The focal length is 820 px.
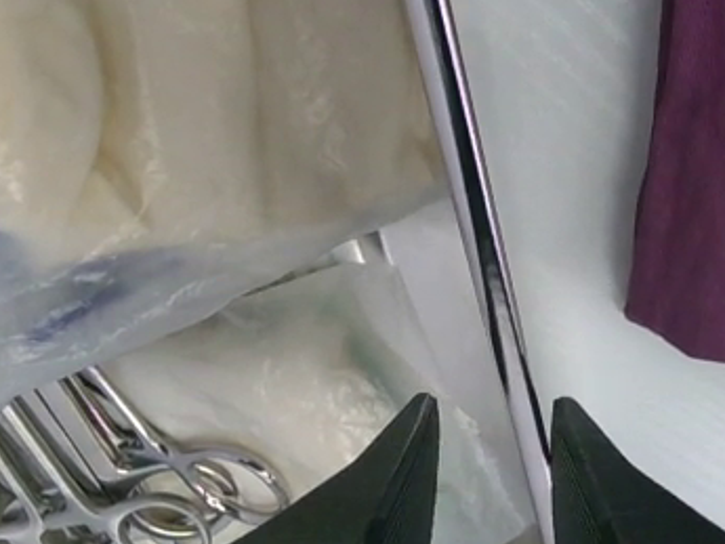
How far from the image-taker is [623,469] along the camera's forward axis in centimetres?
10.2

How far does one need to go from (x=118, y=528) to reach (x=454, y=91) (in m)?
0.13

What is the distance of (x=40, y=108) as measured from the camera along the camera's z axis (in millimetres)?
130

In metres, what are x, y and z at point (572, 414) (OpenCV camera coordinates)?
(0.033, 0.023, 0.127)

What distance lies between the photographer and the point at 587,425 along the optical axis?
0.400 ft

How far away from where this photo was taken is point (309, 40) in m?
0.14

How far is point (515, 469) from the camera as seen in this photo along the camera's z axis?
7.14 inches

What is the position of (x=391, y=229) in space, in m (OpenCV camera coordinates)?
(0.006, -0.008, 0.161)

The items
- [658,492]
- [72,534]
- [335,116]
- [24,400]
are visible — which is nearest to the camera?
[658,492]

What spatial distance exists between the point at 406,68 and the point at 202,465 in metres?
0.10

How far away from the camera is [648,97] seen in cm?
14.6

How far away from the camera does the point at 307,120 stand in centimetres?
14.0

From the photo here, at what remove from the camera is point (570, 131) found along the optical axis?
0.15 m

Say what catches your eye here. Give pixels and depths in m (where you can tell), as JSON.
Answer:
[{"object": "clamps", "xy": [87, 494], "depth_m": 0.198}, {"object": "tray", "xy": [444, 127]}]

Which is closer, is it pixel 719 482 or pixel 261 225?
pixel 261 225

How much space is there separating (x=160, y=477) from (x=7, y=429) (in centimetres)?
3.3

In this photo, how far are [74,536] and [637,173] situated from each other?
0.509ft
